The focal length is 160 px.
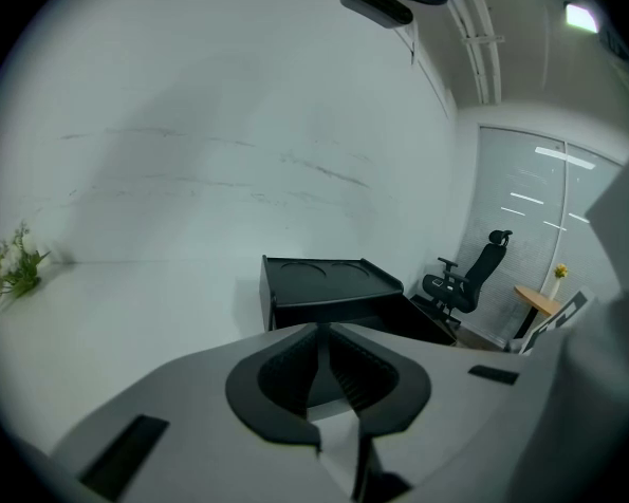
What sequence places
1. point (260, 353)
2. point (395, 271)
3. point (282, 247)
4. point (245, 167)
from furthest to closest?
1. point (395, 271)
2. point (282, 247)
3. point (245, 167)
4. point (260, 353)

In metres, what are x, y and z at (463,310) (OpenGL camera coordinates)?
(1.418, -0.575, -1.131)

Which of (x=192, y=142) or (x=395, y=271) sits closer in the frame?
(x=192, y=142)

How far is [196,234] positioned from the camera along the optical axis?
362mm

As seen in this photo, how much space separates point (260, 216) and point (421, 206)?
1.16 metres

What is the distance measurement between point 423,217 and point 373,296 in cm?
123.3

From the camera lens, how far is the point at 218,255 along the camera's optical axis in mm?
412

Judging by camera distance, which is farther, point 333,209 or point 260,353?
point 333,209

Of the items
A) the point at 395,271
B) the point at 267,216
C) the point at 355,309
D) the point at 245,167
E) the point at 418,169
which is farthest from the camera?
the point at 395,271

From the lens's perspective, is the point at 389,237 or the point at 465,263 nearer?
the point at 389,237

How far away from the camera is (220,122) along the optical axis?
0.966ft

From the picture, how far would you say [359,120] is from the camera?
508 mm

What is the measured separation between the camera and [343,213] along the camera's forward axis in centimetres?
62.4

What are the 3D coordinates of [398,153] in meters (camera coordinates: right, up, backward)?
(0.437, 0.519, -0.701)

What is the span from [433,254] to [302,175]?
1966 mm

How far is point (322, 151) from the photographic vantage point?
1.570ft

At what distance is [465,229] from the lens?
142.4 cm

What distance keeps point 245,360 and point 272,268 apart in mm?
210

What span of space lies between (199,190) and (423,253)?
5.771 ft

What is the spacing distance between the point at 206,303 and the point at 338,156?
25.51 inches

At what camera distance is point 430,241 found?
57.32 inches

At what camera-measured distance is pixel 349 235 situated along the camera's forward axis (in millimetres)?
687

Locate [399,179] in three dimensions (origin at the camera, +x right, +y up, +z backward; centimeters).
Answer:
(46.6, 40.3, -77.2)
